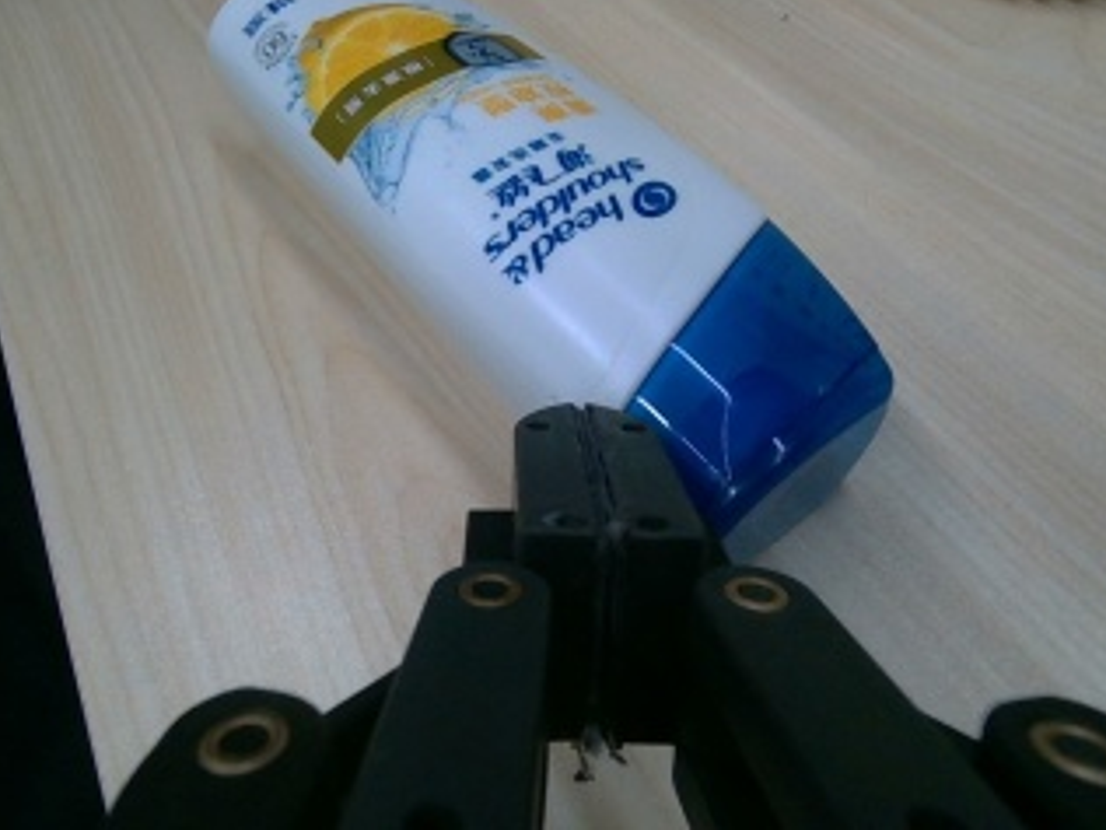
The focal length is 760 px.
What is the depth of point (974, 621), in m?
0.114
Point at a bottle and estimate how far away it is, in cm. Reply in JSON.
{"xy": [624, 295], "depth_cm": 11.4}
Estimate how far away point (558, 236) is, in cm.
12.1
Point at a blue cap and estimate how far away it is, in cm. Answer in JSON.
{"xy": [764, 393], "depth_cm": 10.5}
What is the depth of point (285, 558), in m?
0.140
